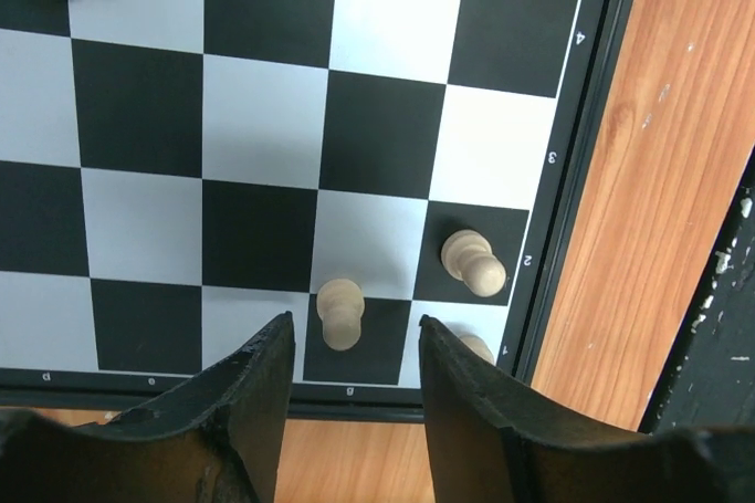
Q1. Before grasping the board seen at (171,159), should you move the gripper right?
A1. no

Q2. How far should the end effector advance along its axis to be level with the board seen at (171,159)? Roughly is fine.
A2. About 4 centimetres.

